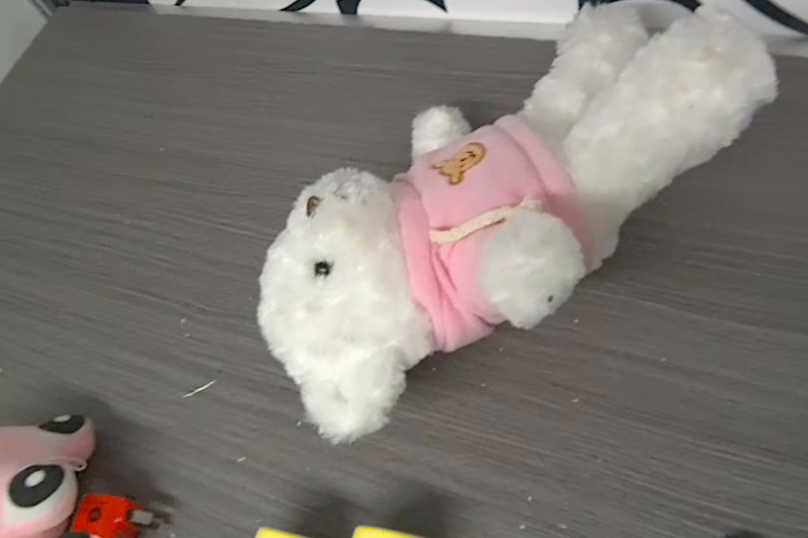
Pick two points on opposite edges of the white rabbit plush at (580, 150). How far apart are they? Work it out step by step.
Actual span ≈ 29.8 cm
Opposite edges: (273, 353), (757, 35)
Span in pixels = √((757 - 273)² + (353 - 35)²) = 579 px
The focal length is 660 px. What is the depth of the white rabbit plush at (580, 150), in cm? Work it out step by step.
Depth = focal length · actual span / span in pixels = 660 · 29.8 / 579 = 34.0 cm
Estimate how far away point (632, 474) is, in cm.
36.0
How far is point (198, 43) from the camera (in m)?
0.694
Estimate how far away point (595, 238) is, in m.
0.353
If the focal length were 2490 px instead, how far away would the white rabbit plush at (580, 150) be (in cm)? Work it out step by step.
Depth = focal length · actual span / span in pixels = 2490 · 29.8 / 579 = 128.2 cm
